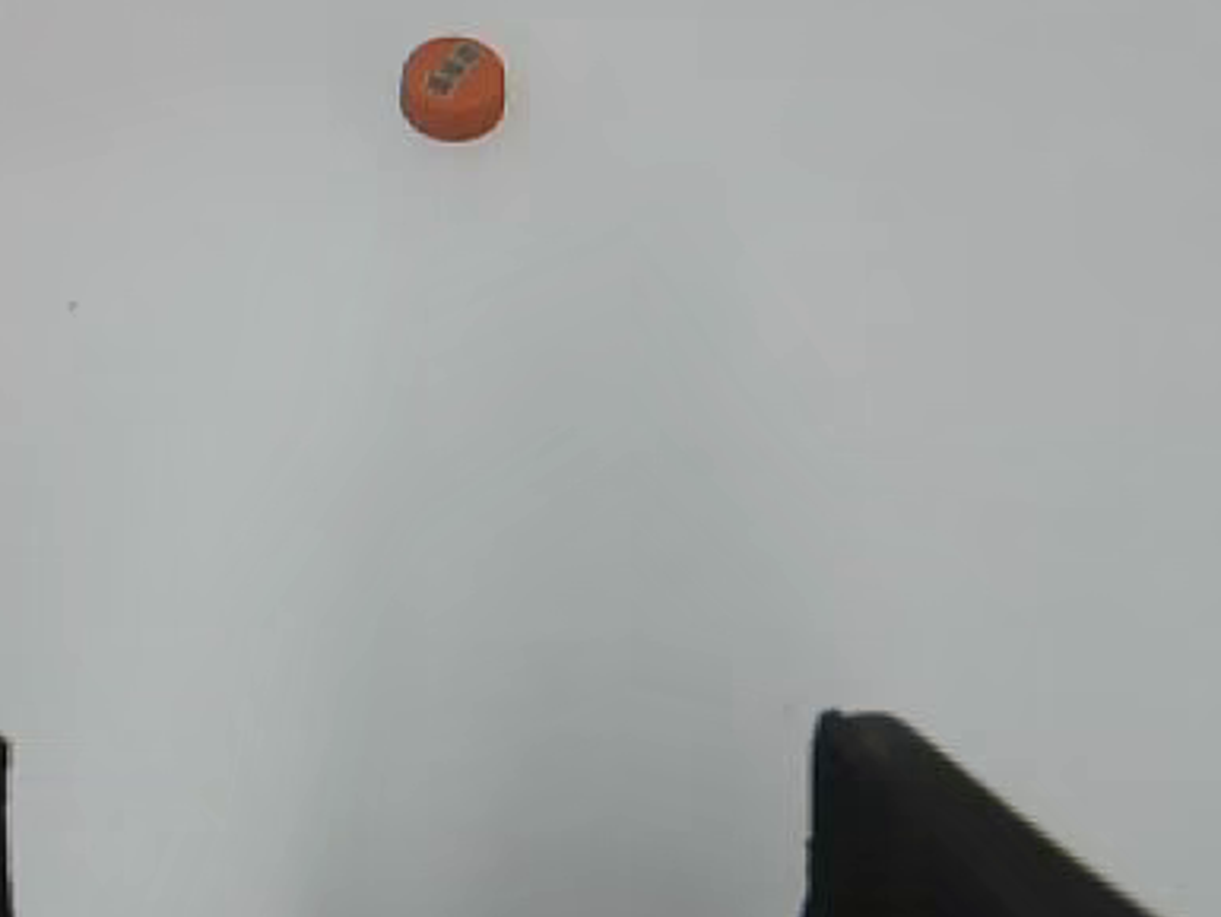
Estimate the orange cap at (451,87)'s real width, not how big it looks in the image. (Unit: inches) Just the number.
1.1

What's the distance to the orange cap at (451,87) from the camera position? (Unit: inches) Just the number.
16.9

